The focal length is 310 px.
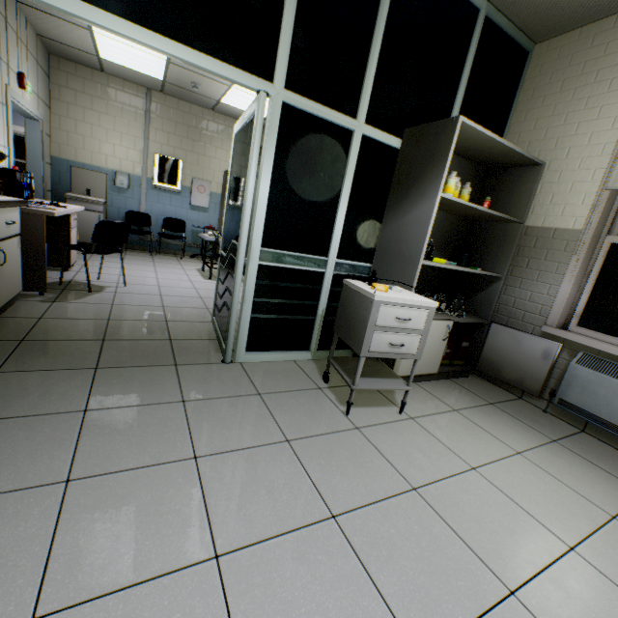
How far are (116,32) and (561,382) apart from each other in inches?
155

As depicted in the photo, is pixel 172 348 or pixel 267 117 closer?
pixel 267 117

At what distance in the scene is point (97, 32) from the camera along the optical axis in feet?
14.5

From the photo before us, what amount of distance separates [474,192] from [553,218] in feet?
2.44

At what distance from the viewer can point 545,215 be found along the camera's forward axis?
9.47 feet

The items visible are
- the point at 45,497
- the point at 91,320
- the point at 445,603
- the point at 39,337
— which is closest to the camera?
the point at 445,603

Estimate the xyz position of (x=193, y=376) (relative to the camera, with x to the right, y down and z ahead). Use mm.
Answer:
(-840, 488, 2248)

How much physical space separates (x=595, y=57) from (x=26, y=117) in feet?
24.7

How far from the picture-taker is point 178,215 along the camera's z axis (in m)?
7.23

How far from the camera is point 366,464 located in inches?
66.8

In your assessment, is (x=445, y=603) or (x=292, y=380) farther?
(x=292, y=380)

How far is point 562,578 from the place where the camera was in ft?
4.16

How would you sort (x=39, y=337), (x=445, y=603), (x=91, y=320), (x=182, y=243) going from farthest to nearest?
(x=182, y=243) → (x=91, y=320) → (x=39, y=337) → (x=445, y=603)

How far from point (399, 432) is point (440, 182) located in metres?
1.79

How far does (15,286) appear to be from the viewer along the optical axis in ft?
9.10

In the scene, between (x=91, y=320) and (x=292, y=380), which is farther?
(x=91, y=320)

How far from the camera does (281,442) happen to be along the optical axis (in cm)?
174

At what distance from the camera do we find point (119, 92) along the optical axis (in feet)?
20.0

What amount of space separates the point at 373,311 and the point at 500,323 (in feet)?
6.63

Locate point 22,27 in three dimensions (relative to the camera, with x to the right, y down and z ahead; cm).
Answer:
(-396, -389, 427)

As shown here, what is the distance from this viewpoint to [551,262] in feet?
9.26

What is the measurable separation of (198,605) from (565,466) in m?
2.30

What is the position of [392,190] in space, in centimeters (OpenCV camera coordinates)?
(73, -103, 270)
